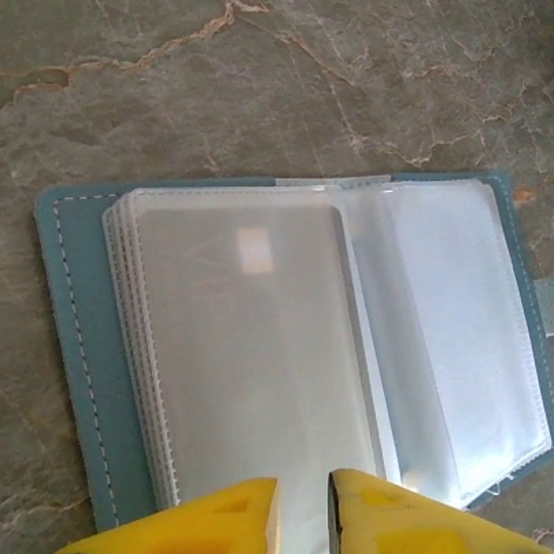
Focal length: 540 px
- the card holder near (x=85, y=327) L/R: Left
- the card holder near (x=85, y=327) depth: 11cm
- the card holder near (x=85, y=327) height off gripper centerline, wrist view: 2cm up
